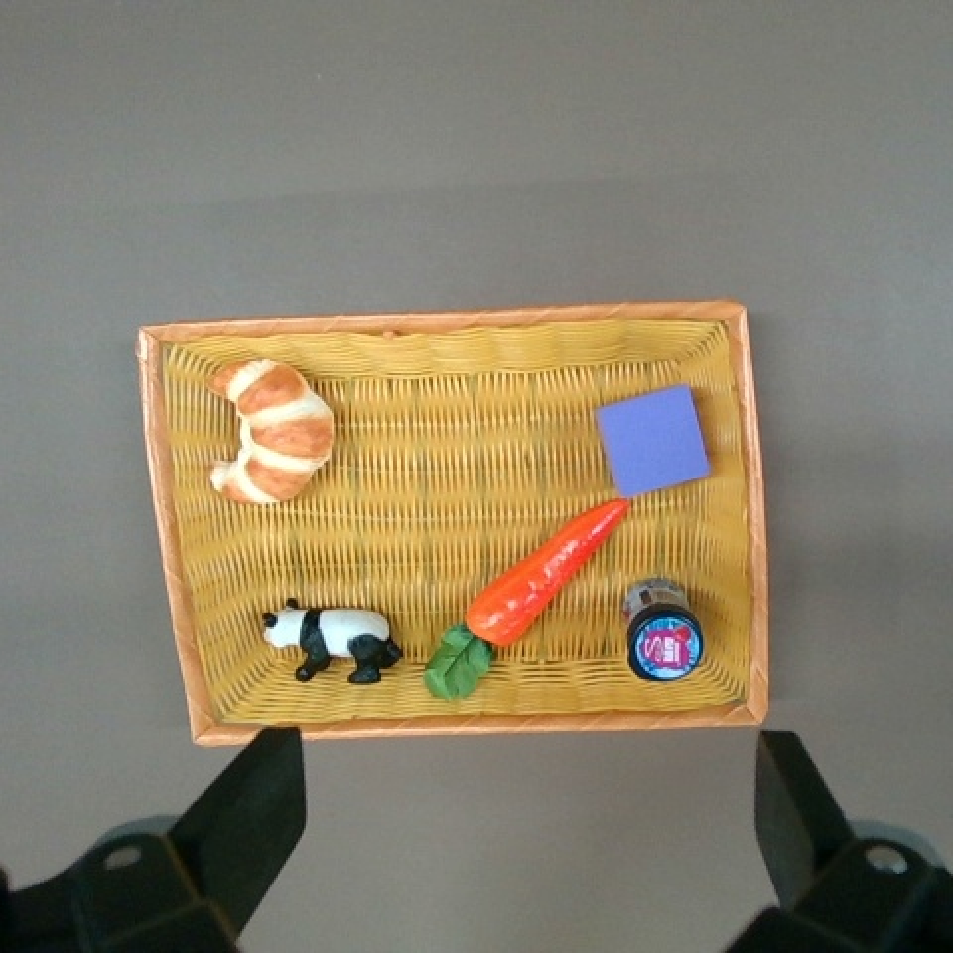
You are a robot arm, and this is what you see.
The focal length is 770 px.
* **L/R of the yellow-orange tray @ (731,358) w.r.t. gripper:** right
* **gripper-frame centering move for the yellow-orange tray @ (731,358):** right: 4.3 inches / up: 4.5 inches
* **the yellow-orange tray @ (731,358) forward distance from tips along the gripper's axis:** 13.7 inches
